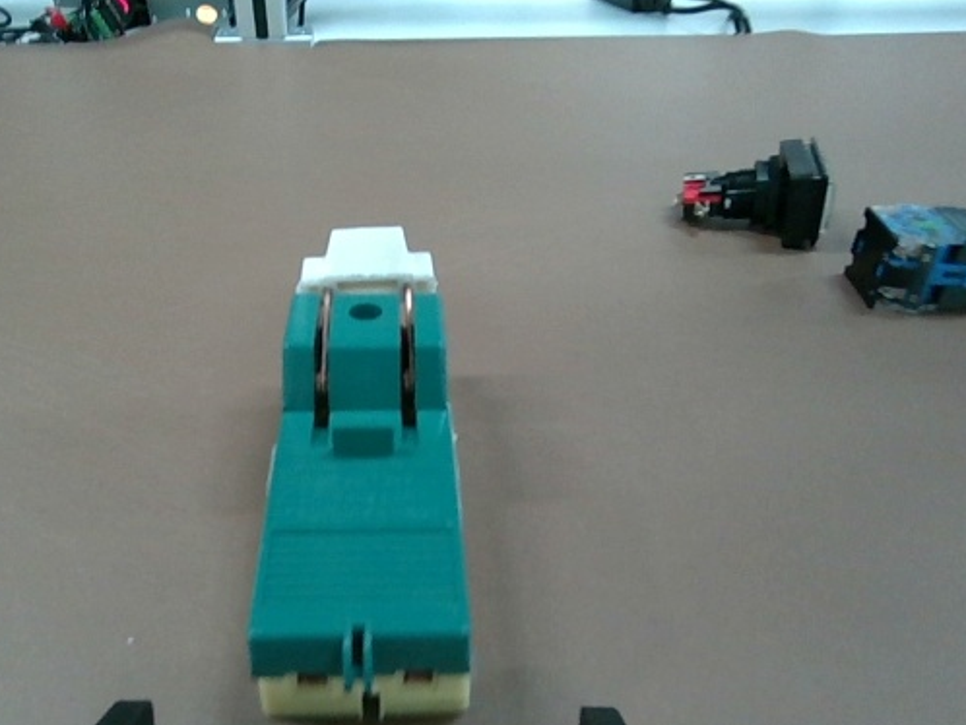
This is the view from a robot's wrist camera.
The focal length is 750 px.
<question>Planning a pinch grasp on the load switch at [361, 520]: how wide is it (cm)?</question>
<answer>4.3 cm</answer>
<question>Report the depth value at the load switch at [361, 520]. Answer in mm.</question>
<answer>162 mm</answer>
